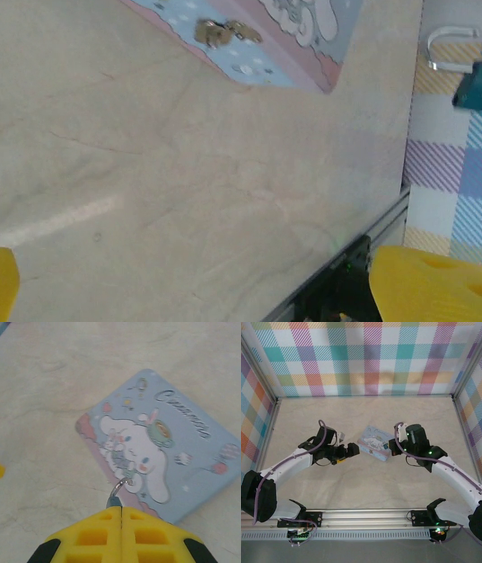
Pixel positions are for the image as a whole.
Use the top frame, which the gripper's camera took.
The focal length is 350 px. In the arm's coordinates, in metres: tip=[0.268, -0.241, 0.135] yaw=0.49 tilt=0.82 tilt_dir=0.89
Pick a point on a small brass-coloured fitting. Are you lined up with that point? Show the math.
Small brass-coloured fitting: at (218, 31)
Spot straight below the gripper: (26, 176)
Gap right in the image ~ 0.082 m
Gap up in the image ~ 0.071 m
Image right, in the arm's axes = (cos(yaw), sin(yaw)) = (cos(0.49), sin(0.49)) = (0.882, 0.471)
Image up, in the arm's axes = (-sin(yaw), cos(yaw)) = (-0.471, 0.882)
Move = gap right * image right + gap up * image up = 0.082 * (0.882, 0.471) + 0.071 * (-0.471, 0.882) = (0.039, 0.101) m
New position = tip + move = (0.268, -0.241) + (0.039, 0.101) = (0.307, -0.140) m
Length of the move = sqrt(0.039**2 + 0.101**2) = 0.108 m
Lined up (within 0.02 m)? 0.108 >= 0.02, so no
